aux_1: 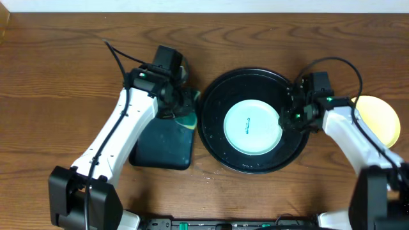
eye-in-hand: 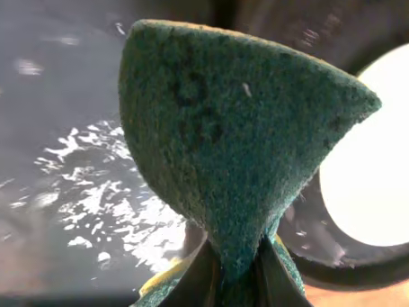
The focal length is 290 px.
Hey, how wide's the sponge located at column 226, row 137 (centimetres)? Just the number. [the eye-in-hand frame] 6.3
